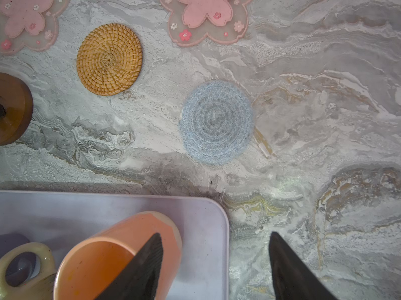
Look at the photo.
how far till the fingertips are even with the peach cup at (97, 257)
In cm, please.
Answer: About 4.9 centimeters.
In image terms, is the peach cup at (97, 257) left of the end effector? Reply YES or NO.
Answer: YES.
